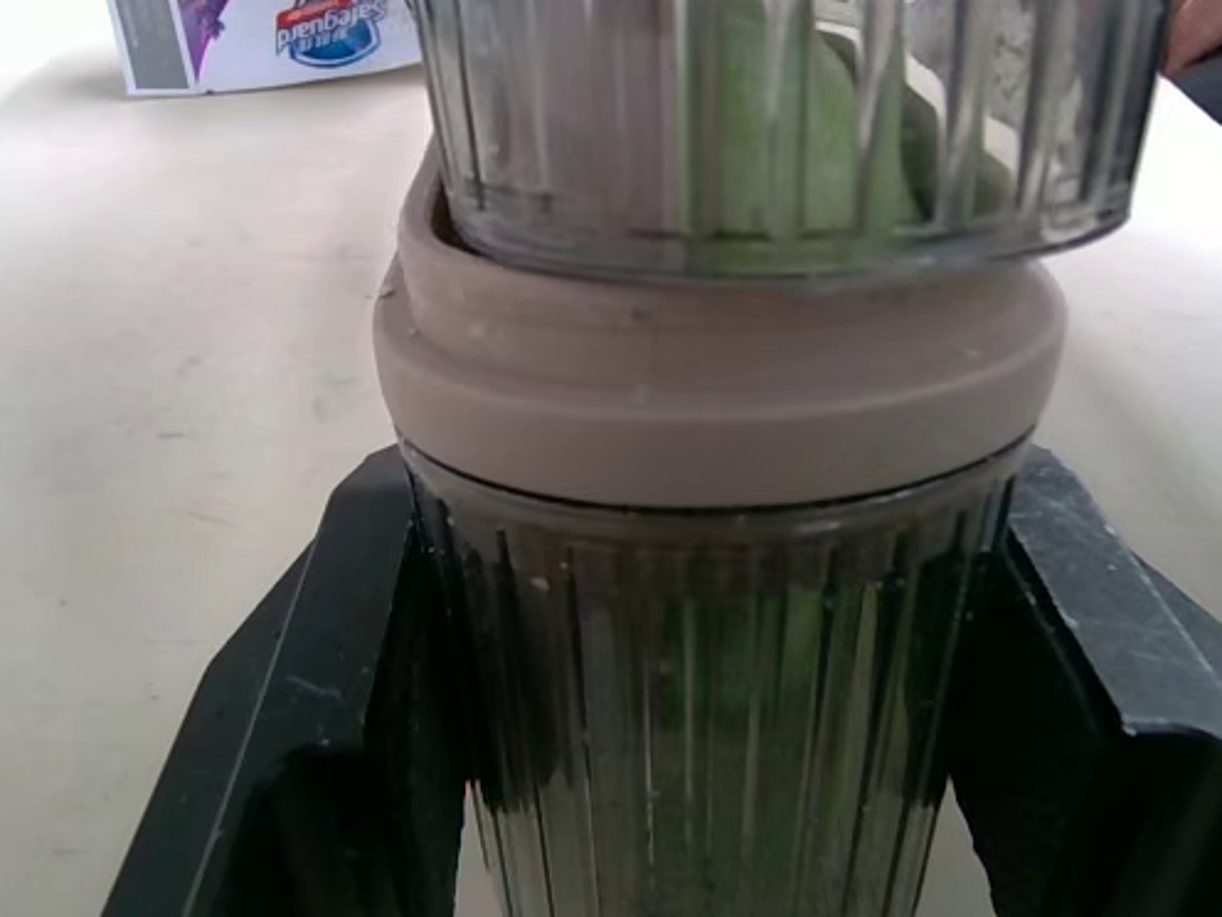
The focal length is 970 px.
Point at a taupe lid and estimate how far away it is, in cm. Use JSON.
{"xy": [594, 393], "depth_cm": 5.7}
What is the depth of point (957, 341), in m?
0.059
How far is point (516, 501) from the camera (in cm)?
6.1
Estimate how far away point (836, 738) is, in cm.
6.7
